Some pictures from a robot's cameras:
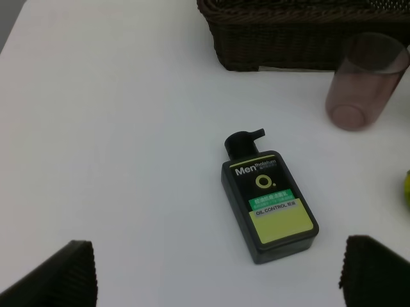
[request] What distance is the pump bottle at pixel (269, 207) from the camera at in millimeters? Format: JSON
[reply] {"estimate_mm": 375}
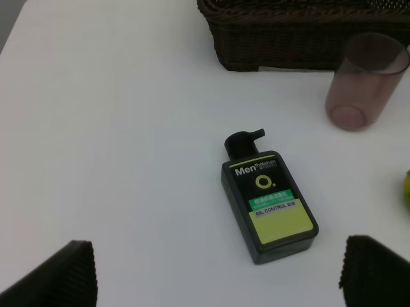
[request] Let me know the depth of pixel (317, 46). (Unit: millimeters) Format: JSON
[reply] {"estimate_mm": 496}
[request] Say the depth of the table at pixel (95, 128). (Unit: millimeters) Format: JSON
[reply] {"estimate_mm": 484}
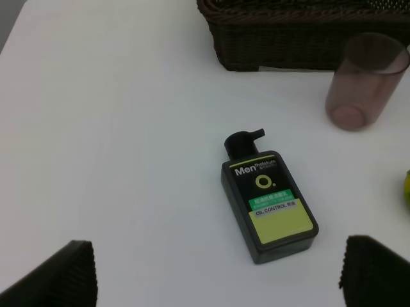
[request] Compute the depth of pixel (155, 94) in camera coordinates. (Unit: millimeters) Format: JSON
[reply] {"estimate_mm": 522}
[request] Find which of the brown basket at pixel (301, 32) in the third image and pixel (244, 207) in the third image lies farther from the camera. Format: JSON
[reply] {"estimate": "brown basket at pixel (301, 32) in the third image"}
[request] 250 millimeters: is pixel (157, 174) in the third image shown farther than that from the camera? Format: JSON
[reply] {"estimate": true}
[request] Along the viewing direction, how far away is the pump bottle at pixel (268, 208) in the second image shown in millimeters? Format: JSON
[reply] {"estimate_mm": 375}
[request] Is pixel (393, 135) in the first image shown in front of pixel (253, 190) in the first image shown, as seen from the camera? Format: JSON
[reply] {"estimate": false}
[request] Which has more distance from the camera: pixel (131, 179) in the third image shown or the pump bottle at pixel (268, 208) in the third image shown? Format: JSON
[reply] {"estimate": "pixel (131, 179) in the third image shown"}
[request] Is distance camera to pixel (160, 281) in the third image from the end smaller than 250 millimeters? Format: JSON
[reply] {"estimate": false}
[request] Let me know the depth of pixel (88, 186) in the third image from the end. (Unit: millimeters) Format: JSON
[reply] {"estimate_mm": 432}
